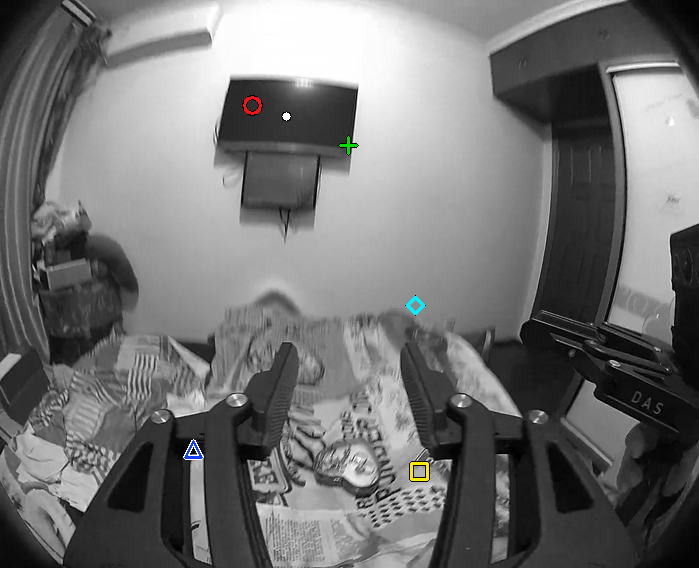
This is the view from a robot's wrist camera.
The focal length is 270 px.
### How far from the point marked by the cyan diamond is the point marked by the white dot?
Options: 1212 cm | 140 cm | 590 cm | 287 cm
140 cm

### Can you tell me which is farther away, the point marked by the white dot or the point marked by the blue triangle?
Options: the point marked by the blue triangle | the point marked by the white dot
the point marked by the white dot

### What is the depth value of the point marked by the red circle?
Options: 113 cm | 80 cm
113 cm

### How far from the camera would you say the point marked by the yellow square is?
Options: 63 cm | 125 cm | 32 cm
32 cm

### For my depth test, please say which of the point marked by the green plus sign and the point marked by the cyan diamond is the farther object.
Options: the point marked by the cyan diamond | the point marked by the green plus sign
the point marked by the cyan diamond

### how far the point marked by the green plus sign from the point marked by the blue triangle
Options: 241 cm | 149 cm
149 cm

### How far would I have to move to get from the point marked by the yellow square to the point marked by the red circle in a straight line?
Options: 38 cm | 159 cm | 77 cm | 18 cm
159 cm

